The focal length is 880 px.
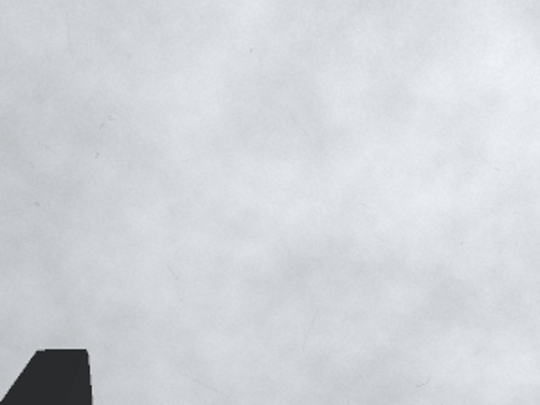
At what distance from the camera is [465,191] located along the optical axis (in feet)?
1.144

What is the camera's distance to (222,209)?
1.154 feet

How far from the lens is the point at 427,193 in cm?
34.9

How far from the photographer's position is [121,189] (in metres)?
0.349

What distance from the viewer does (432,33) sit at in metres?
0.324

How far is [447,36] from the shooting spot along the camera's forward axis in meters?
0.324
